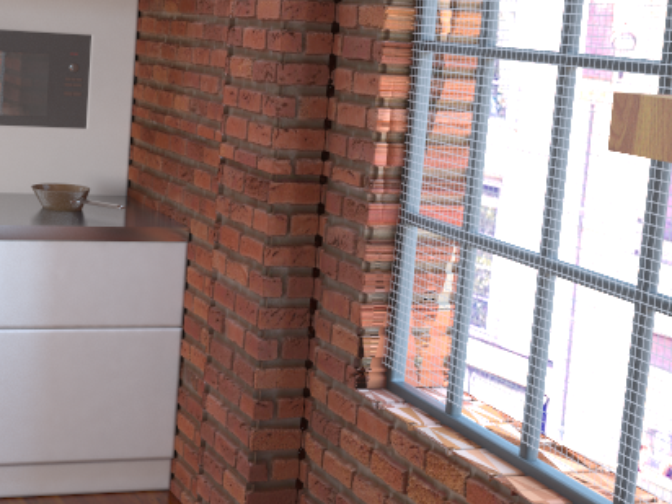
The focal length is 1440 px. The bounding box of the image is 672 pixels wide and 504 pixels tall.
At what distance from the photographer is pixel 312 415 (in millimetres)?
3627

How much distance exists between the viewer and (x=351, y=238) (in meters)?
3.41

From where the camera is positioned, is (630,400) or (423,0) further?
(423,0)

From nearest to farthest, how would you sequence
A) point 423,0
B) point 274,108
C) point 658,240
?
point 658,240 → point 423,0 → point 274,108

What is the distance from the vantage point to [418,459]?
10.2ft

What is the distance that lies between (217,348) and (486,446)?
42.1 inches

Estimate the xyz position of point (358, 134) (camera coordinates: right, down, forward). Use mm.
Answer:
(51, -279, 3410)

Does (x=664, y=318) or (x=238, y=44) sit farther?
(x=664, y=318)

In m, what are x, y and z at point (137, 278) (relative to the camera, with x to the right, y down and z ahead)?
(-0.62, 0.08, 4.46)

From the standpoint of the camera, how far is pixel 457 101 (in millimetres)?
3069

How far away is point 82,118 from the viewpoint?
5.03m

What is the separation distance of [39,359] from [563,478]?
82.3 inches

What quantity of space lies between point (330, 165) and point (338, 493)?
2.60 feet

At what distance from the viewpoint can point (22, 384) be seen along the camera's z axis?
4372 mm

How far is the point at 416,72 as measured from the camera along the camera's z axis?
3.29 metres

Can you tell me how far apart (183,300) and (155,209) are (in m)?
0.44

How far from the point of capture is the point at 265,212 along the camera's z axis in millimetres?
3553

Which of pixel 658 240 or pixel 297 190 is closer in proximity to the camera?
pixel 658 240

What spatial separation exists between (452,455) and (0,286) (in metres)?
1.83

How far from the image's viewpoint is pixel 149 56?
194 inches

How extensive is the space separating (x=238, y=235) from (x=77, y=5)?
1.61m

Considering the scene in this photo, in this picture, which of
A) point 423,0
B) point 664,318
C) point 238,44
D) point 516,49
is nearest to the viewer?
point 516,49

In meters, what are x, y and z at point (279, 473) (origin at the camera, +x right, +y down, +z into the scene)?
(-0.15, 0.56, 3.67)
